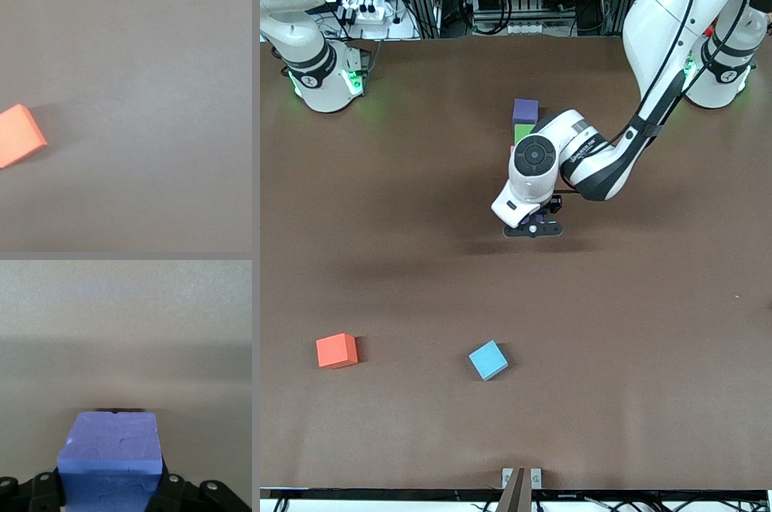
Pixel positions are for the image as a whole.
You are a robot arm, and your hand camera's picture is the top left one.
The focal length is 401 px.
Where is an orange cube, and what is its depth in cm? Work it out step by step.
Pixel: (11, 135)
Opposite edges: (0, 114), (24, 157)
Size in the image = sqrt((24 - 0)^2 + (157 - 114)^2) = 49 px
Physical size: about 6.2 cm
Distance = focal length * physical size / size in the image = 401 * 6.2 / 49 = 50.7 cm
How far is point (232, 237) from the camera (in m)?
0.570
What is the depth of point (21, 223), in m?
0.575
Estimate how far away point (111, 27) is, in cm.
55.1
